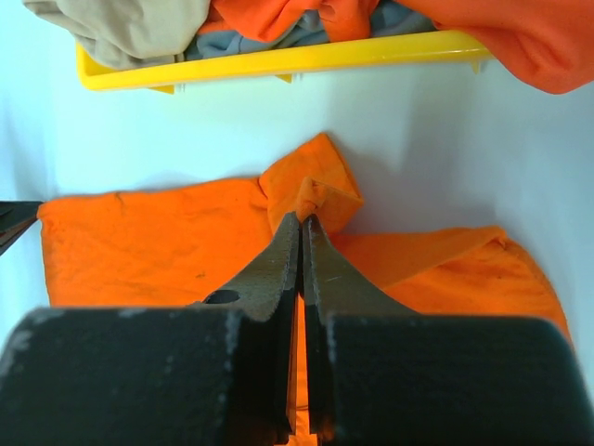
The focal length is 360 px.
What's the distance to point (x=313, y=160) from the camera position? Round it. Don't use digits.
twenty-six centimetres
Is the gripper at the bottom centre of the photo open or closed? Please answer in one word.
Closed
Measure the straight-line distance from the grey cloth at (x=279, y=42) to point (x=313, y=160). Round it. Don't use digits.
eight centimetres
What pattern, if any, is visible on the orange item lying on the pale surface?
The orange item is plain, with no visible printed pattern.
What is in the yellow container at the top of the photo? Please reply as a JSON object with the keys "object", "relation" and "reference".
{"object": "pieces of cloth", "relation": "in", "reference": "yellow container"}
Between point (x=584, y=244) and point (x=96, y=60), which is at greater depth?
point (x=96, y=60)
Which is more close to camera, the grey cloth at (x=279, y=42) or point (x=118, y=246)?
the grey cloth at (x=279, y=42)
